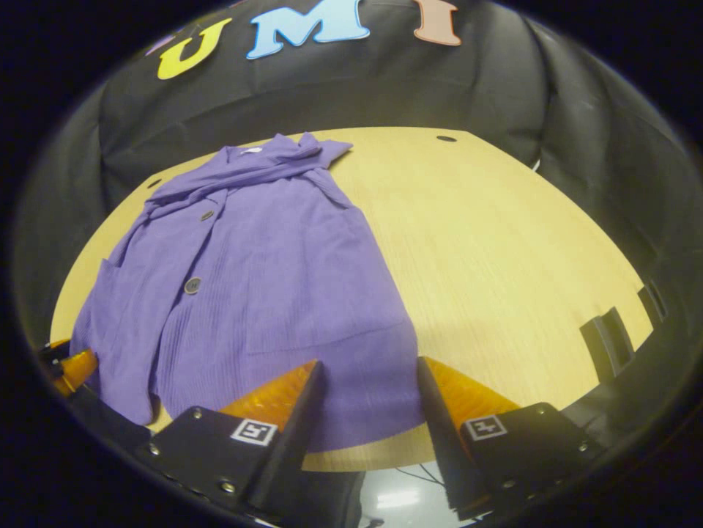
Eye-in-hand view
(1) Using depth, how far is the surface at x=481, y=152 from the surface at x=507, y=145?
(1) 0.287 metres
(2) 0.161 metres
Solution: (1)
(2) Using depth, how far is the surface at x=377, y=350 from the surface at x=491, y=366?
(1) 0.184 metres
(2) 0.085 metres
Solution: (2)
(3) Using depth, how far is the surface at x=522, y=375 from the surface at x=323, y=356?
(1) 0.148 metres
(2) 0.622 metres
(3) 0.304 metres
Solution: (1)
(4) does the camera sit more than 0.8 metres from the surface at x=481, y=152
(1) Yes
(2) No
Solution: (2)
(5) If you measured from the camera, would the surface at x=323, y=356 or the surface at x=507, y=145 be closer?
(1) the surface at x=507, y=145
(2) the surface at x=323, y=356
Solution: (2)
(6) What's the camera depth reading for the surface at x=474, y=204?
(1) 0.271 metres
(2) 0.482 metres
Solution: (1)
